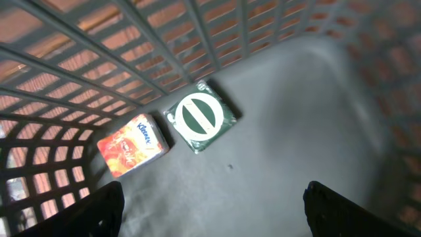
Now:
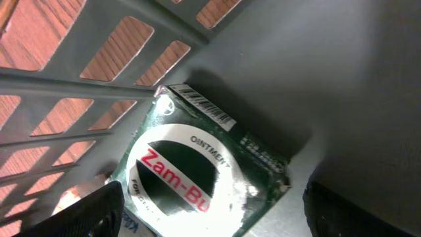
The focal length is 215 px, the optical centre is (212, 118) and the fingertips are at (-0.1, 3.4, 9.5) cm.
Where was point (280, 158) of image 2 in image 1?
[234, 115]
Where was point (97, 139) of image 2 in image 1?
[161, 95]
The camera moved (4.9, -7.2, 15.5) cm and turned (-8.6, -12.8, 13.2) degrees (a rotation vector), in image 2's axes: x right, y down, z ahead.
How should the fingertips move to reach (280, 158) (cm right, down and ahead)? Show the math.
In image 1: (234, 115)
Lens distortion: small
With the camera's turn undone = (234, 115) rotated by (8.6, 12.8, -13.2) degrees = (280, 71)
Disparity in y = 71 − 158 = -87 px
Pixels from centre = 71 − 118 = -47 px
Depth = (focal length × move down − pixels from centre × move ahead) ÷ disparity = (215 × (-7.2) − (-47) × 15.5) ÷ (-87) = (-1548 − (-728.5)) ÷ (-87) = -819.5 ÷ (-87) = 9.4 cm
Right of the camera = (x − centre x) × depth ÷ focal length = (280 − 212) × 9.4 ÷ 215 = 3.0 cm
Down from the camera = (y − centre y) × depth ÷ focal length = (158 − 118) × 9.4 ÷ 215 = 1.7 cm
From the fingertips = (right, down, depth) − fingertips = (3.0, 1.7, 9.4) − (-0.1, 3.4, 9.5) = (3.1, -1.7, -0.1) cm
Between the fingers? maybe
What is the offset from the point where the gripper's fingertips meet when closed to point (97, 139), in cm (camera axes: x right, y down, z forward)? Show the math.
In image 1: (161, 95)
Lens distortion: small
With the camera's turn undone = (161, 95) rotated by (8.6, 12.8, -13.2) degrees = (201, 70)
Disparity in x = 201 − 97 = 104 px
Pixels from centre = 201 − 212 = -11 px
Depth = (focal length × move right − pixels from centre × move ahead) ÷ disparity = (215 × 4.9 − (-11) × 15.5) ÷ 104 = (1053.5 − (-170.5)) ÷ 104 = 1224 ÷ 104 = 11.8 cm
Right of the camera = (x − centre x) × depth ÷ focal length = (97 − 212) × 11.8 ÷ 215 = -6.3 cm
Down from the camera = (y − centre y) × depth ÷ focal length = (139 − 118) × 11.8 ÷ 215 = 1.2 cm
From the fingertips = (right, down, depth) − fingertips = (-6.3, 1.2, 11.8) − (-0.1, 3.4, 9.5) = (-6.2, -2.2, 2.3) cm
Between the fingers? no
